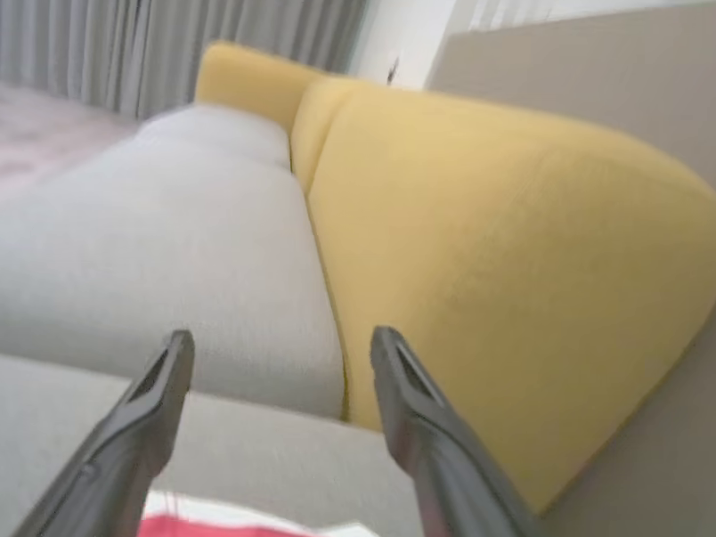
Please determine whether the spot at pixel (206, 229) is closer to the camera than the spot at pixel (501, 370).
No
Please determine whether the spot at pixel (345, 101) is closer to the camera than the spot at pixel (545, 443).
No
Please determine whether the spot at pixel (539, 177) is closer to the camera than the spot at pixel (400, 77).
Yes
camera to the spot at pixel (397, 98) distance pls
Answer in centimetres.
101.3 cm
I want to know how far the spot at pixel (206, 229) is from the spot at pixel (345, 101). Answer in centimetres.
90.4 cm
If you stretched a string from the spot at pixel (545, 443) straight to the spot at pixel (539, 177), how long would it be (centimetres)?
31.4 cm
